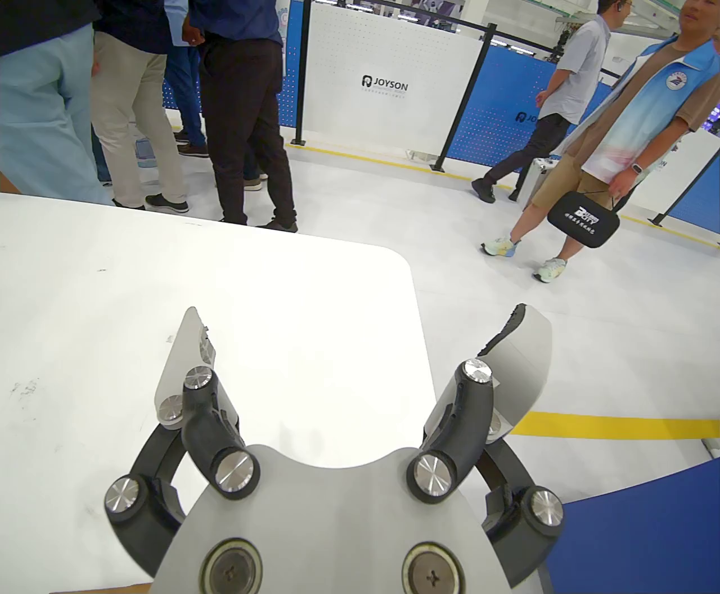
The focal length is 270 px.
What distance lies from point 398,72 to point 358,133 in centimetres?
57.2

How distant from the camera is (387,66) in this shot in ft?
6.830

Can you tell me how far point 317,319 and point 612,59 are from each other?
12.539 feet

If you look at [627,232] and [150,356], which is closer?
[150,356]

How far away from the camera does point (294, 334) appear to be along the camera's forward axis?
12.67 inches

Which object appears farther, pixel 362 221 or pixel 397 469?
pixel 362 221

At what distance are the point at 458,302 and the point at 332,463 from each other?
132.5 centimetres

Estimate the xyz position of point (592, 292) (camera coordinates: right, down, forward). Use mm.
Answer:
(1610, 33, 1670)

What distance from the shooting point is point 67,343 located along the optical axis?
27.3 cm

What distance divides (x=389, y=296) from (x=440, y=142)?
2603mm

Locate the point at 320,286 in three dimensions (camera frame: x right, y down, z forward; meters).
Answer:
(-0.040, -0.001, 0.383)

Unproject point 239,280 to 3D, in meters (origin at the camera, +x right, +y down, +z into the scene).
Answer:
(-0.149, -0.009, 0.370)

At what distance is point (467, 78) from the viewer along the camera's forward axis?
2091 millimetres

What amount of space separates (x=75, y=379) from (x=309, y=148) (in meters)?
2.599

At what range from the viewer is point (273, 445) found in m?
0.238

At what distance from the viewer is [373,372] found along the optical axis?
0.300m

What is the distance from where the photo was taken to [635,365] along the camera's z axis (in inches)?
50.78

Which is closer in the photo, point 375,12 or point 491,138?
point 375,12

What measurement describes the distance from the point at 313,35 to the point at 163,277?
249.1 cm

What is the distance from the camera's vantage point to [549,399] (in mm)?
1101

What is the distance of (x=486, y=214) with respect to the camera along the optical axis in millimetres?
2148

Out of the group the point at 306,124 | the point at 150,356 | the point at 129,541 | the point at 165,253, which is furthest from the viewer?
the point at 306,124

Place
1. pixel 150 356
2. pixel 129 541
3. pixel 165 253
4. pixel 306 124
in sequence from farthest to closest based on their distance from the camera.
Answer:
1. pixel 306 124
2. pixel 165 253
3. pixel 150 356
4. pixel 129 541
